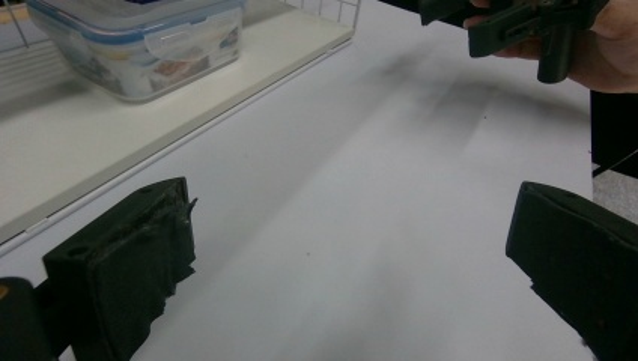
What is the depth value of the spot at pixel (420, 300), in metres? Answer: 0.164 meters
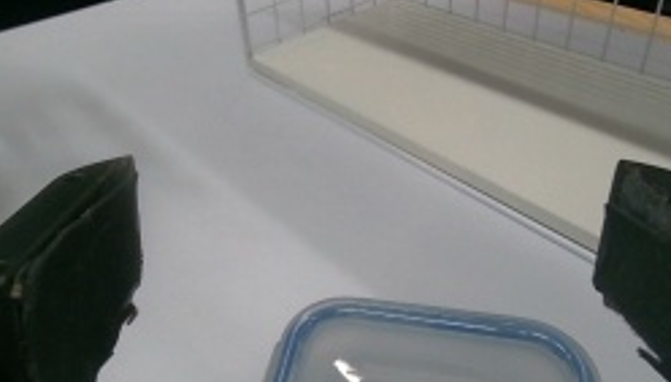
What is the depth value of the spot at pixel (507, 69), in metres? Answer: 0.389 meters
